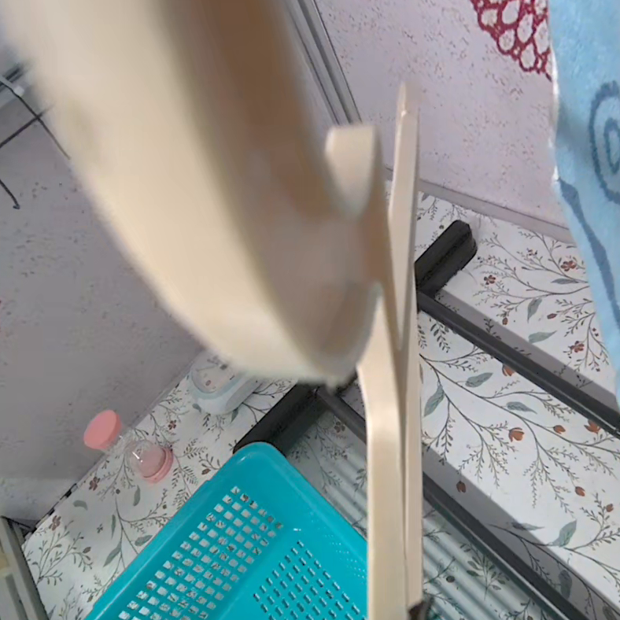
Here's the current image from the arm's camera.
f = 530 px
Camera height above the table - 49.1 centimeters
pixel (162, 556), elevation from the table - 10.0 centimeters
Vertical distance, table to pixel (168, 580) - 7.5 centimeters
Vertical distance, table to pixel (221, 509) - 8.5 centimeters
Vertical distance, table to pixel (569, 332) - 0.0 centimeters
